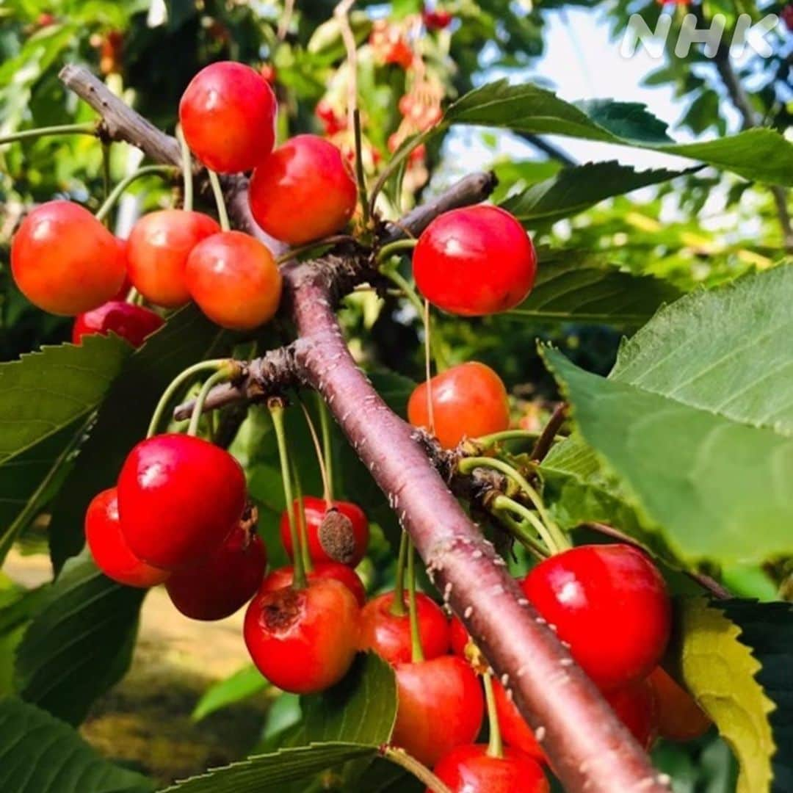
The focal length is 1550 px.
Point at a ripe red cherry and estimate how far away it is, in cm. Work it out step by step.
Location: (603, 607)
Edge pixels: (556, 555), (655, 666)
Apparent span = √((655 - 556)² + (666 - 555)²) = 149 px
True span ≈ 2.2 cm
Distance = focal length × true span / apparent span = 1550 × 2.2 / 149 = 22.9 cm
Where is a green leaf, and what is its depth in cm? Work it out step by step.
Location: (128, 420)
Edge pixels: (51, 553), (197, 310)
Apparent span = √((197 - 51)² + (553 - 310)²) = 283 px
True span ≈ 5.6 cm
Distance = focal length × true span / apparent span = 1550 × 5.6 / 283 = 30.7 cm
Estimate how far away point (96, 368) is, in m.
0.30
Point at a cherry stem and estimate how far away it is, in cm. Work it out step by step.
Location: (288, 489)
Edge pixels: (275, 399), (300, 587)
Apparent span = √((300 - 275)² + (587 - 399)²) = 190 px
True span ≈ 3.4 cm
Distance = focal length × true span / apparent span = 1550 × 3.4 / 190 = 27.7 cm
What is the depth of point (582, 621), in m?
0.23
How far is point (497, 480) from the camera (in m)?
0.26
